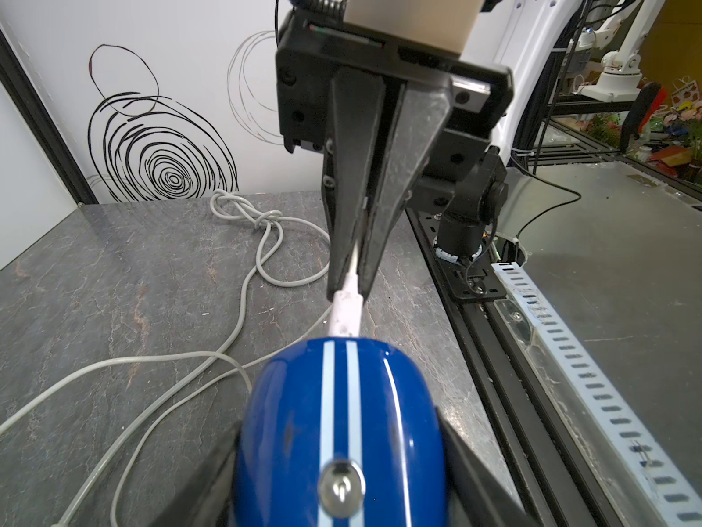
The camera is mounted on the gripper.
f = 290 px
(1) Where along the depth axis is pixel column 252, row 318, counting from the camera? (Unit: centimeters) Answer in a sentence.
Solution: From where the picture was taken, pixel column 252, row 318 is about 38.2 centimeters away.
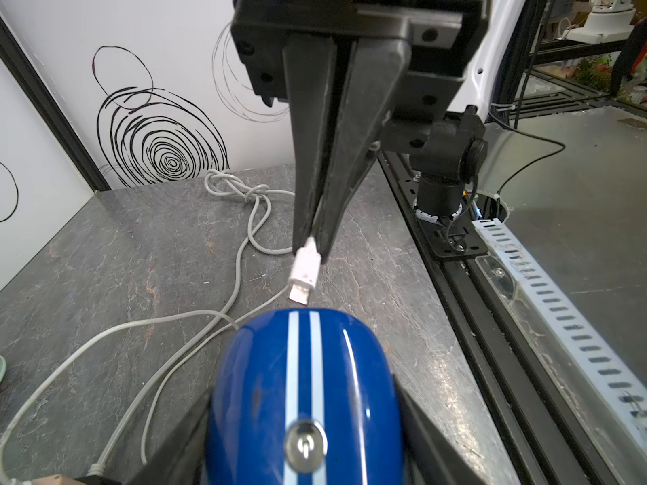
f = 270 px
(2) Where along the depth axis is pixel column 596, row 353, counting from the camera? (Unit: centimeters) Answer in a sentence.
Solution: From where the picture was taken, pixel column 596, row 353 is about 28.4 centimeters away.
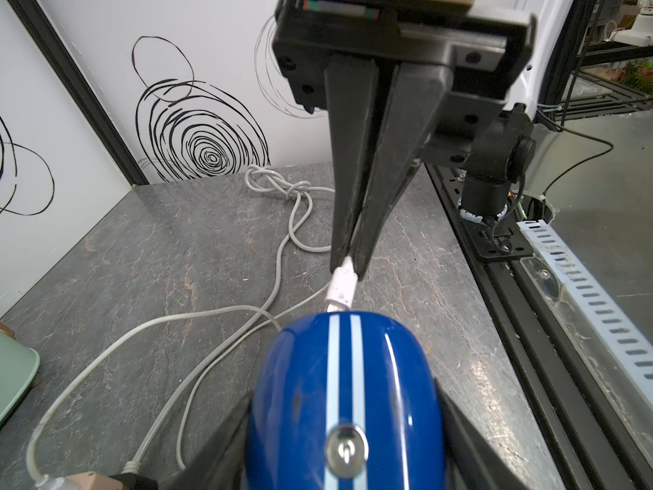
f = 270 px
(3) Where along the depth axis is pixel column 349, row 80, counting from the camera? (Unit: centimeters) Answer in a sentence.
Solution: From where the picture was taken, pixel column 349, row 80 is about 10.5 centimeters away.
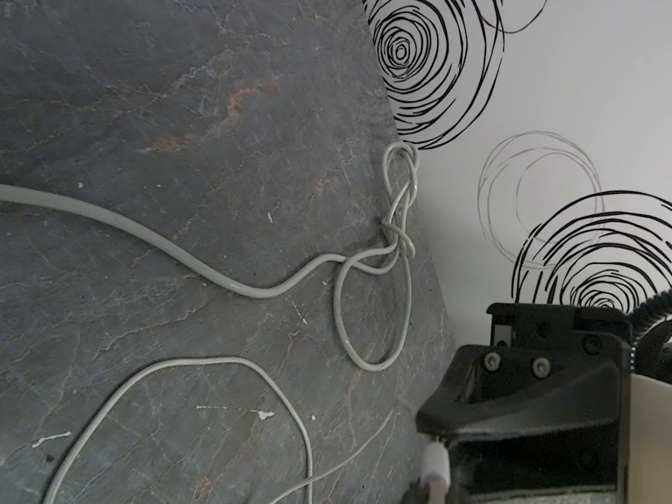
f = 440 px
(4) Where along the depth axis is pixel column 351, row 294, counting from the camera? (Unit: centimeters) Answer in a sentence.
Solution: From where the picture was taken, pixel column 351, row 294 is about 46.9 centimeters away.
